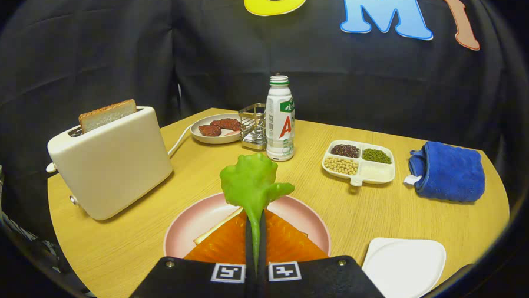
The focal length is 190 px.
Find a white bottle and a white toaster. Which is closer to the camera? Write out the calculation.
White bottle: at (280, 119), depth: about 37.8 cm
White toaster: at (117, 166), depth: about 24.3 cm
Comparison: 24.3 < 37.8
Answer: white toaster
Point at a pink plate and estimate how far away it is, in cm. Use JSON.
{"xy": [187, 228], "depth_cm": 22.3}
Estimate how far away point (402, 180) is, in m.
0.278
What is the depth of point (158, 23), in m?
0.702
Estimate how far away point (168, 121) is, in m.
0.930
